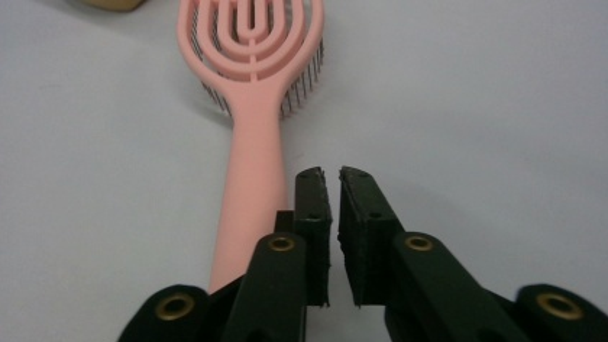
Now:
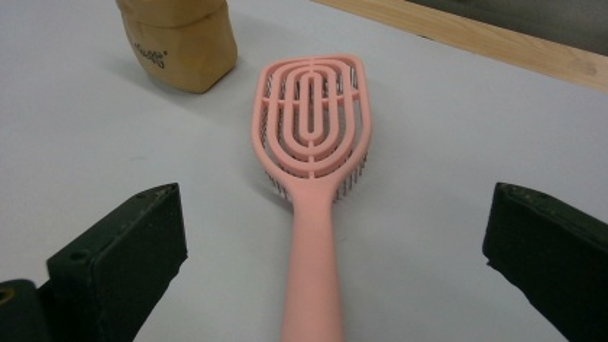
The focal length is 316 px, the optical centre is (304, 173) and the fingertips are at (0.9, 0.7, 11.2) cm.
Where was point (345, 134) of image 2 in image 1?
[292, 25]
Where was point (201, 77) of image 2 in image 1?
out of view
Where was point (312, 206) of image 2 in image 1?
[255, 111]
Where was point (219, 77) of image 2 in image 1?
out of view
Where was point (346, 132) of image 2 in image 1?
[293, 23]
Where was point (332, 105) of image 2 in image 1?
[277, 2]
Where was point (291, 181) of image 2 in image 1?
[230, 87]
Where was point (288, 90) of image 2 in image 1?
out of view
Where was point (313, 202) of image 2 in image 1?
[256, 107]
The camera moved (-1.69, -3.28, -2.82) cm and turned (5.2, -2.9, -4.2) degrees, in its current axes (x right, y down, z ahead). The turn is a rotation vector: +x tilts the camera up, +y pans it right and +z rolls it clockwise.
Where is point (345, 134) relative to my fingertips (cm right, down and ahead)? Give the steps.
Match in image 1: (292, 25)
Lens distortion: small
With the camera's turn undone = (292, 25) rotated by (-5.2, 2.9, 4.2) degrees = (318, 59)
Parallax in y = 59 - 134 = -75 px
Pixels from centre = 59 - 173 = -114 px
Depth = (focal length * move down - pixels from centre * move ahead) / parallax = (316 * (-3.28) - (-114) * (-2.82)) / (-75) = (-1036.48 - 321.48) / (-75) = -1357.96 / (-75) = 18.1 cm
Right of the camera = (x - centre x) * depth / focal length = (345 - 304) * 18.1 / 316 = 2.3 cm
Down from the camera = (y - centre y) * depth / focal length = (134 - 173) * 18.1 / 316 = -2.2 cm
Offset = (right, down, depth) - fingertips = (2.3, -2.2, 18.1) - (0.9, 0.7, 11.2) = (1.4, -2.9, 6.9) cm
Between the fingers? no
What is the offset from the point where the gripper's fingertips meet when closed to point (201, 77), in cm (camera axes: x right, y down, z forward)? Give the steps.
Match in image 1: out of view, so can't triangulate
Estimated depth: about 24.3 cm
Right of the camera = (x - centre x) * depth / focal length = (201 - 304) * 24.3 / 316 = -7.9 cm
Down from the camera = (y - centre y) * depth / focal length = (77 - 173) * 24.3 / 316 = -7.4 cm
Offset = (right, down, depth) - fingertips = (-7.9, -7.4, 24.3) - (0.9, 0.7, 11.2) = (-8.8, -8.1, 13.1) cm
Between the fingers? no
